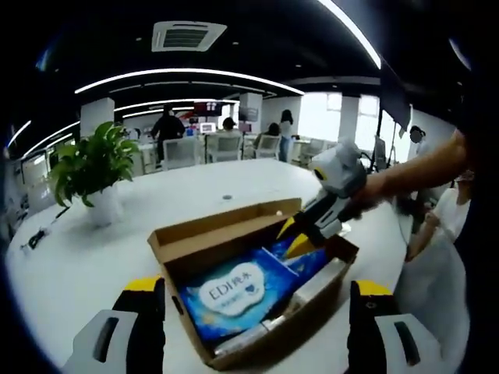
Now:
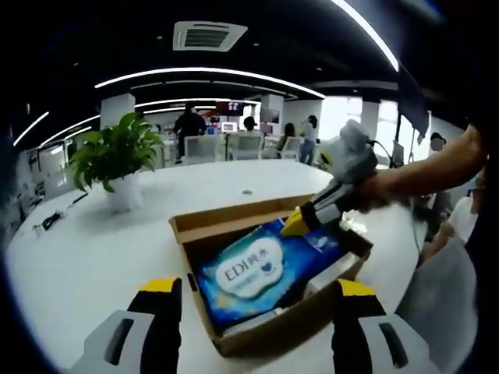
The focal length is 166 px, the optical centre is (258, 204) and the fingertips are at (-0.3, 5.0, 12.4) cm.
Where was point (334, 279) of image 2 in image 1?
[322, 288]
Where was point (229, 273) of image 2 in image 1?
[213, 293]
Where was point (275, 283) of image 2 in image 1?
[259, 302]
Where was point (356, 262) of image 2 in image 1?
[343, 268]
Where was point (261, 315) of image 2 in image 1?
[249, 330]
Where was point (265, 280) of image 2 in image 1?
[249, 299]
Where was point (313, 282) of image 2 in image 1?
[299, 293]
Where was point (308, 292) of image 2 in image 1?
[293, 306]
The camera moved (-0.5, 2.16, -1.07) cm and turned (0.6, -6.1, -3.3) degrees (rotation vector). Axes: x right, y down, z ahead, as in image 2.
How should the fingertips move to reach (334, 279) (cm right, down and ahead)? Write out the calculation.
In image 1: (322, 288)
Lens distortion: too large to triangulate
Depth ≈ 20.6 cm
Right of the camera ≈ 11.1 cm
Down from the camera ≈ 10.9 cm
From the fingertips = (right, down, depth) − fingertips = (11.1, 10.9, 20.6) − (-0.3, 5.0, 12.4) = (11.4, 5.9, 8.2) cm
Between the fingers? no
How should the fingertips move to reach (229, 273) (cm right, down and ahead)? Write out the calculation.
In image 1: (213, 293)
Lens distortion: too large to triangulate
Depth ≈ 22.4 cm
Right of the camera ≈ -4.2 cm
Down from the camera ≈ 10.0 cm
From the fingertips = (right, down, depth) − fingertips = (-4.2, 10.0, 22.4) − (-0.3, 5.0, 12.4) = (-3.9, 5.0, 10.0) cm
Between the fingers? no
